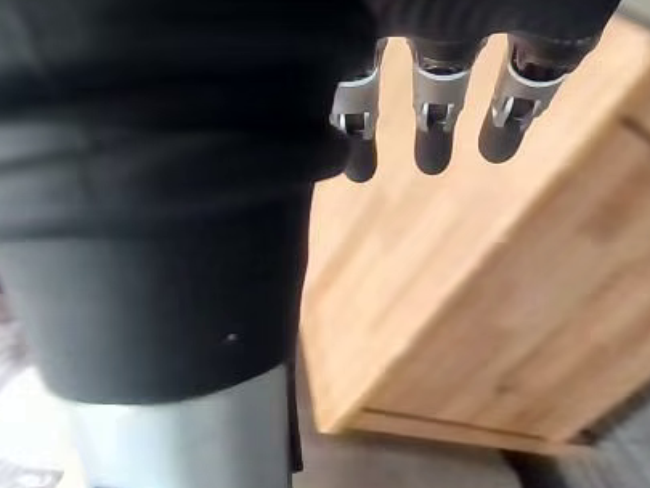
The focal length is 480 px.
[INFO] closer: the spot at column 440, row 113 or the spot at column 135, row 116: the spot at column 135, row 116
